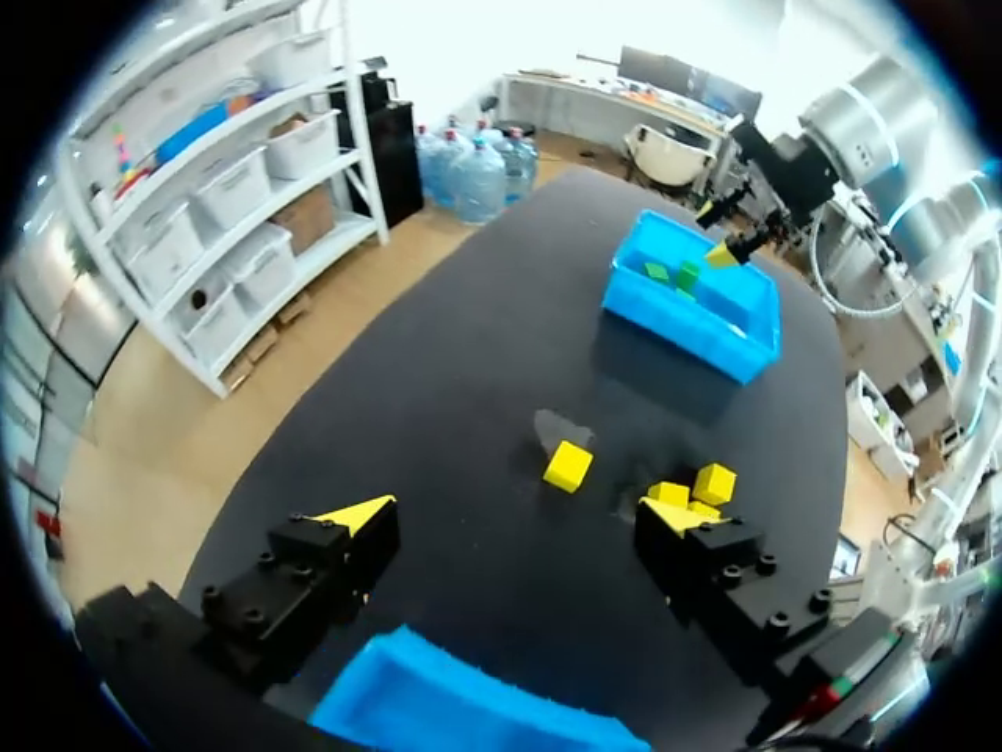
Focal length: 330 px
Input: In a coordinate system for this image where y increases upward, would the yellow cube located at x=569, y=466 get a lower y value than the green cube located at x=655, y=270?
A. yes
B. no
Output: A
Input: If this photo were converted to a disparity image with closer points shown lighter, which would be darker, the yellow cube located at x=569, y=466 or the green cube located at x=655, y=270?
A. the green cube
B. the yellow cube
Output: A
